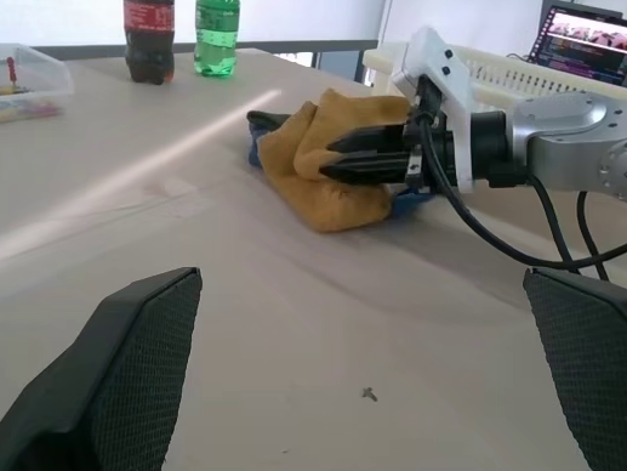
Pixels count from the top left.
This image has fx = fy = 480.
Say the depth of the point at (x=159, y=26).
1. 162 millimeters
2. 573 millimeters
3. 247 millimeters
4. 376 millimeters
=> 2
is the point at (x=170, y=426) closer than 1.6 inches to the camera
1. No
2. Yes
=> 1
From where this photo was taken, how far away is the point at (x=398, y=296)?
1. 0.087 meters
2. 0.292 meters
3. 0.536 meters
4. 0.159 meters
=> 2
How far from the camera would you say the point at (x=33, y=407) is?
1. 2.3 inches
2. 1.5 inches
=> 1
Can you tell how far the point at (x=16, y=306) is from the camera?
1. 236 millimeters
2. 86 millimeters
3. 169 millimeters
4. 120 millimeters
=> 1
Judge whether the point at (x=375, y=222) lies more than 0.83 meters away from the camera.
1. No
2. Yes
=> 1
